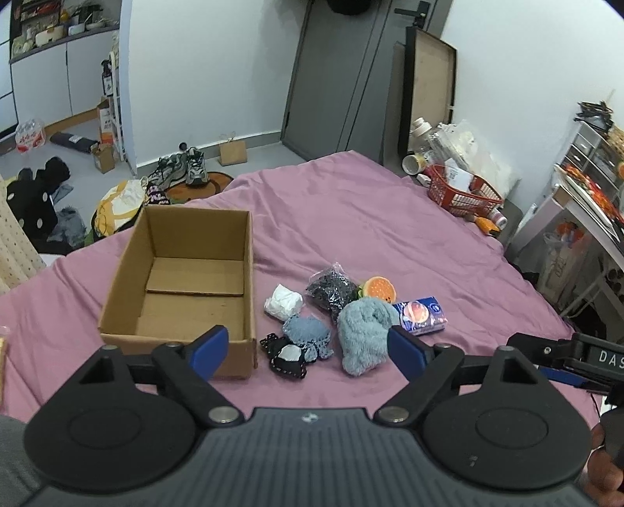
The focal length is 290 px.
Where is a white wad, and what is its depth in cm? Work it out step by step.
Location: (283, 302)
Endpoints: (269, 297), (299, 312)
Size in the image = sqrt((299 - 269)^2 + (312 - 297)^2) = 34 px
True size: about 4.2 cm
Depth = focal length * true size / size in the image = 290 * 4.2 / 34 = 35.8 cm
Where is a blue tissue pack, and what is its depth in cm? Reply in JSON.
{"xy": [423, 316], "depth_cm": 35.9}
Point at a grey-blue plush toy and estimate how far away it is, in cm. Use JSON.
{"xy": [365, 335], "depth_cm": 29.7}
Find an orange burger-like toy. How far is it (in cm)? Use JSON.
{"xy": [378, 289], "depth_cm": 37.5}
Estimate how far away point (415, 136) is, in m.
0.718
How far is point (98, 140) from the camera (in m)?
1.325
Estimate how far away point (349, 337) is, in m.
0.301
